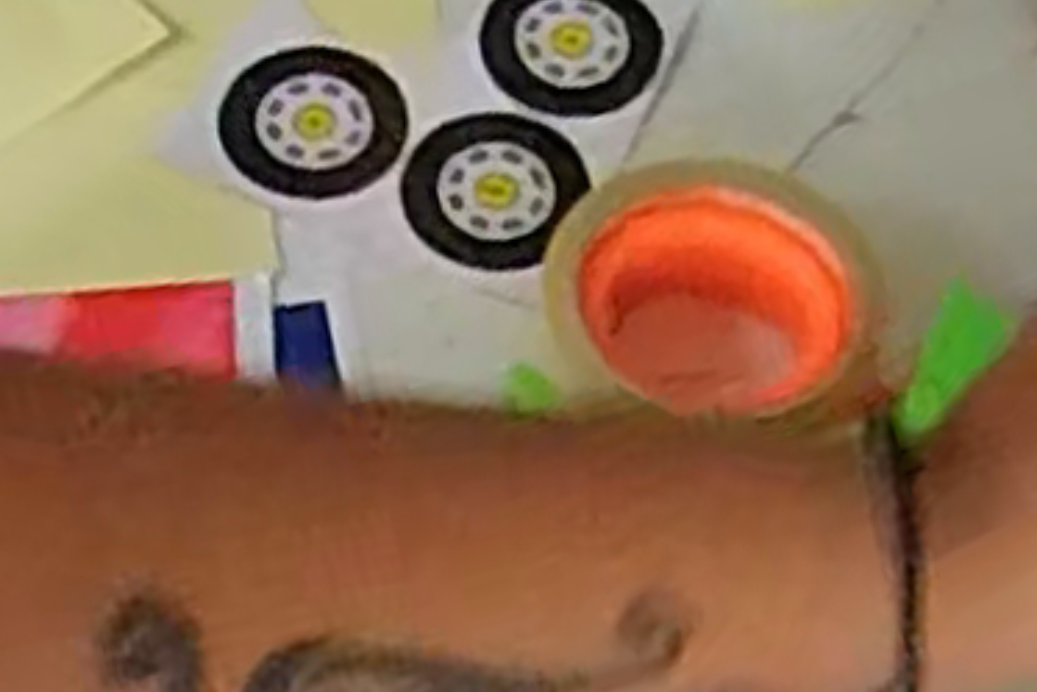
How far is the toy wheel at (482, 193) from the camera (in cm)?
61.5
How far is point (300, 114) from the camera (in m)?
0.618
